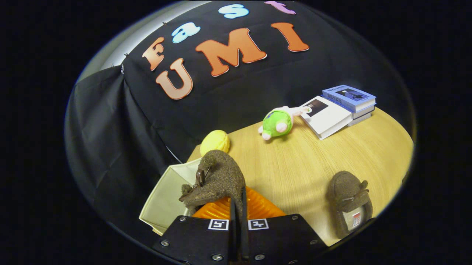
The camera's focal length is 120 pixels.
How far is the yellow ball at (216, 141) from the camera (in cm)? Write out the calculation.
Real span ≈ 14.2 cm
Edge pixels: (200, 144), (230, 140)
Apparent span = √((230 − 200)² + (144 − 140)²) = 30 px
Depth = focal length × real span / apparent span = 120 × 14.2 / 30 = 56.8 cm
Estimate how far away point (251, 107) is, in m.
0.734
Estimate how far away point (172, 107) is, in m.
0.792
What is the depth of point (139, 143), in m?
0.690
